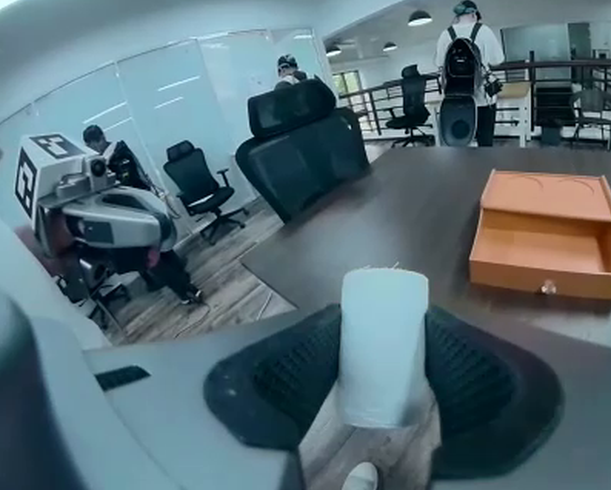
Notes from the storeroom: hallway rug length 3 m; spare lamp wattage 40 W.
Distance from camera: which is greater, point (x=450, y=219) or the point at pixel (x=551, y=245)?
point (x=450, y=219)
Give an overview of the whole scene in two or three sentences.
In the foreground, a gripper with dark fingers holds a whitish object near a dark tabletop, where an orange box with an open compartment sits on the right. Black office chairs stand around the room, and another device with black-and-white square markers is visible on the left. People are in the background, including one wearing a black backpack, near frosted glass panels and a railing.
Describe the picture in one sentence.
A gripper with black fingers holds a pale, rounded object beside a dark table with an orange box on it, in an office with several people in the background.
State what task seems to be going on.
The gripper seems to be picking up or moving a pale object near the table.
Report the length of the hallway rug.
3 m
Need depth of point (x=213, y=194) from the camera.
284.8 centimetres
